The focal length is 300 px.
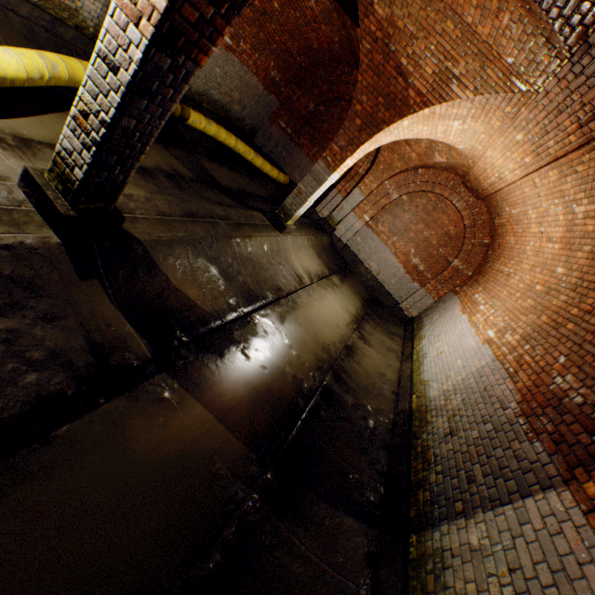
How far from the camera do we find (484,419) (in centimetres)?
377

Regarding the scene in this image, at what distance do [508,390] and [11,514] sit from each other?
496 cm

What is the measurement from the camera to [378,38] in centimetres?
512

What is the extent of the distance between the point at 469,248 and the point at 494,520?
30.7 ft

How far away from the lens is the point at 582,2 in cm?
243

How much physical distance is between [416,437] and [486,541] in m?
2.03

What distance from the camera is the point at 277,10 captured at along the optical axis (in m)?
7.82

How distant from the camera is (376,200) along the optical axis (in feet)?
35.6

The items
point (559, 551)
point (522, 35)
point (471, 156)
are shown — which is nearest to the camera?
point (559, 551)

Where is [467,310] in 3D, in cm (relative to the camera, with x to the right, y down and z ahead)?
(432, 34, 757)

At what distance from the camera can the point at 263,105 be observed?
10992 millimetres

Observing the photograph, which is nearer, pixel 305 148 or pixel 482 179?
pixel 482 179

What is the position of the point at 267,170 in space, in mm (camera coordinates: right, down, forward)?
(-1139, -4785, 11219)

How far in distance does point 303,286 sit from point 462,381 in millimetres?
3773

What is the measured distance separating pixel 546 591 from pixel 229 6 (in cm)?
463

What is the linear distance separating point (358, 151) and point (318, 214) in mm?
5387

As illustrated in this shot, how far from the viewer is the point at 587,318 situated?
3.67 meters

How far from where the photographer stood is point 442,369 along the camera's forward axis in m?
5.82

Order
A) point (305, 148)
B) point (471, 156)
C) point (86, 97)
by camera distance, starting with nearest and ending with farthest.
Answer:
point (86, 97) < point (471, 156) < point (305, 148)

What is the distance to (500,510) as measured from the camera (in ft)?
8.68

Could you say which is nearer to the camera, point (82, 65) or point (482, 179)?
point (82, 65)

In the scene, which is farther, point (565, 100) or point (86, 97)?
point (565, 100)

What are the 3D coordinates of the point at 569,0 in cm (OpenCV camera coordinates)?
(225, -246, 246)
